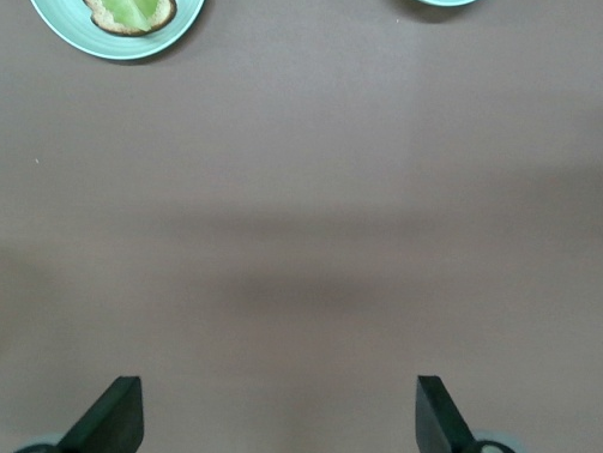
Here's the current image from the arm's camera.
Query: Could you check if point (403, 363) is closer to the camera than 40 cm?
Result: Nope
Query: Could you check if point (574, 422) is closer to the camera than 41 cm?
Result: Nope
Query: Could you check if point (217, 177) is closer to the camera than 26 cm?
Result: Nope
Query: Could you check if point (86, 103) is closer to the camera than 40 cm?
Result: Nope
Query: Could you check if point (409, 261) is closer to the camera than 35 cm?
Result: Nope
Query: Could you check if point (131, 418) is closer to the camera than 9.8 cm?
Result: Nope
